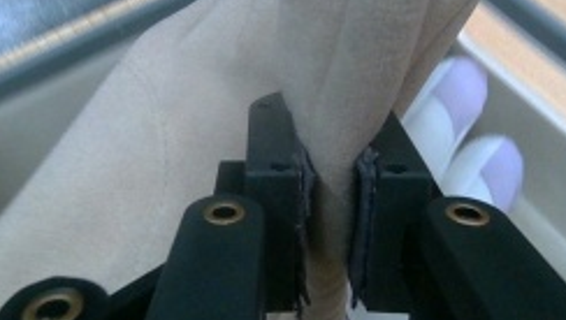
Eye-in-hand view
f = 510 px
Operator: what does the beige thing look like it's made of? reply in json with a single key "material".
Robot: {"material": "fabric"}
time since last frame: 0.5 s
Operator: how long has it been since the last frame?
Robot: it's been 0.5 s since the last frame.
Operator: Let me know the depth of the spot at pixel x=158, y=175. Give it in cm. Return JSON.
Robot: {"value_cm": 11}
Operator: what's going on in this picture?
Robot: a black gripper is pinching a piece of beige cloth, with some white and purple rounded things behind it on the right.
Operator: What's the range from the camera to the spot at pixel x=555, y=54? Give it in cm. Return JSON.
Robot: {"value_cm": 18}
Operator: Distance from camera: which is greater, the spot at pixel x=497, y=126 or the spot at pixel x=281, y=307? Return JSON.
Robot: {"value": "spot at pixel x=497, y=126"}
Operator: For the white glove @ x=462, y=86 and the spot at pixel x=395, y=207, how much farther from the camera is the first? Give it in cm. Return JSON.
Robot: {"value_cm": 12}
